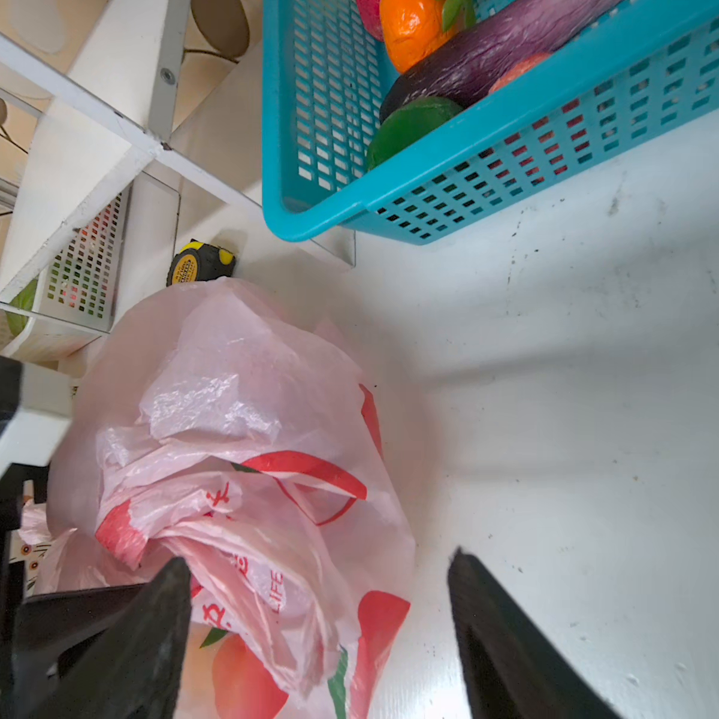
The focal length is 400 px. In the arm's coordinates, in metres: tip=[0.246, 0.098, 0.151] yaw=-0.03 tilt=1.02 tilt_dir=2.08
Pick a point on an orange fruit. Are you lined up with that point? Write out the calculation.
Orange fruit: at (412, 36)
Where the gripper would land if lowered straight down: (504, 542)
Offset right in the image ≈ 0.005 m (as if seen from straight overhead; perspective puts the point's pixel left of the landing spot)
Offset up in the image ≈ 0.271 m
Image right, in the arm's axes = (cos(yaw), sin(yaw)) = (cos(-0.03), sin(-0.03)) = (1.000, -0.030)
Image up, in the arm's axes = (-sin(yaw), cos(yaw)) = (0.030, 1.000)
Move = offset right × image right + offset up × image up = 0.005 × (1.000, -0.030) + 0.271 × (0.030, 1.000) = (0.013, 0.271) m
Target = tip + move = (0.246, 0.098) + (0.013, 0.271) = (0.259, 0.369) m
Distance to move = √(0.013² + 0.271²) = 0.271 m
Lined up (within 0.02 m)? 0.271 ≥ 0.02, so no
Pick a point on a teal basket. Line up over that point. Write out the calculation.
Teal basket: at (336, 78)
Where the gripper would land if lowered straight down: (504, 542)
Offset right in the image ≈ -0.048 m
Offset up in the image ≈ 0.272 m
Image right, in the arm's axes = (cos(yaw), sin(yaw)) = (cos(-0.03), sin(-0.03)) = (1.000, -0.030)
Image up, in the arm's axes = (-sin(yaw), cos(yaw)) = (0.030, 1.000)
Move = offset right × image right + offset up × image up = -0.048 × (1.000, -0.030) + 0.272 × (0.030, 1.000) = (-0.040, 0.273) m
Target = tip + move = (0.246, 0.098) + (-0.040, 0.273) = (0.206, 0.371) m
Distance to move = √((-0.040)² + 0.273²) = 0.276 m
Lined up to begin with (within 0.02 m)? 0.276 ≥ 0.02, so no
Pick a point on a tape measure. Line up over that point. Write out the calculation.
Tape measure: at (201, 263)
Where the gripper would land if lowered straight down: (504, 542)
Offset right in the image ≈ -0.239 m
Offset up in the image ≈ 0.227 m
Image right, in the arm's axes = (cos(yaw), sin(yaw)) = (cos(-0.03), sin(-0.03)) = (1.000, -0.030)
Image up, in the arm's axes = (-sin(yaw), cos(yaw)) = (0.030, 1.000)
Move = offset right × image right + offset up × image up = -0.239 × (1.000, -0.030) + 0.227 × (0.030, 1.000) = (-0.232, 0.234) m
Target = tip + move = (0.246, 0.098) + (-0.232, 0.234) = (0.014, 0.332) m
Distance to move = √((-0.232)² + 0.234²) = 0.330 m
Lined up to begin with (within 0.02 m)? 0.330 ≥ 0.02, so no
